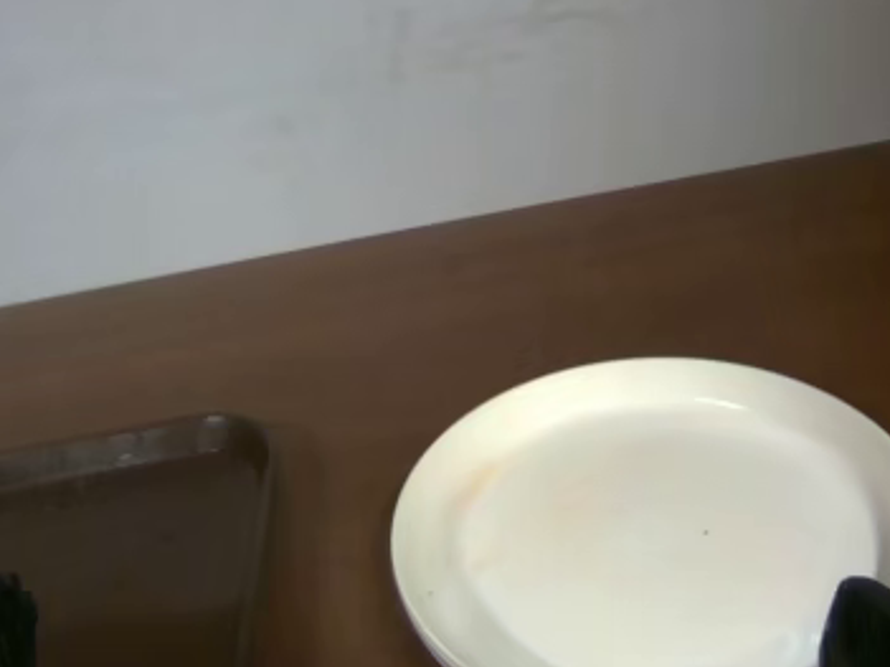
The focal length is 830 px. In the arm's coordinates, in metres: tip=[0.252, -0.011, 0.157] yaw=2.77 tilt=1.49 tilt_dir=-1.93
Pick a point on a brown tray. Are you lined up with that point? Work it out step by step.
Brown tray: at (122, 516)
Spot straight below the gripper: below the picture
Error right in the picture ≈ -0.180 m
Error up in the picture ≈ 0.227 m
Picture right, in the arm's axes = (cos(yaw), sin(yaw)) = (cos(2.77), sin(2.77)) = (-0.932, 0.363)
Picture up, in the arm's axes = (-sin(yaw), cos(yaw)) = (-0.363, -0.932)
Move = error right × picture right + error up × picture up = -0.180 × (-0.932, 0.363) + 0.227 × (-0.363, -0.932) = (0.085, -0.277) m
Target = tip + move = (0.252, -0.011) + (0.085, -0.277) = (0.337, -0.288) m
Distance to move = √(0.085² + (-0.277)²) = 0.290 m
Lined up (within 0.02 m)? 0.290 ≥ 0.02, so no
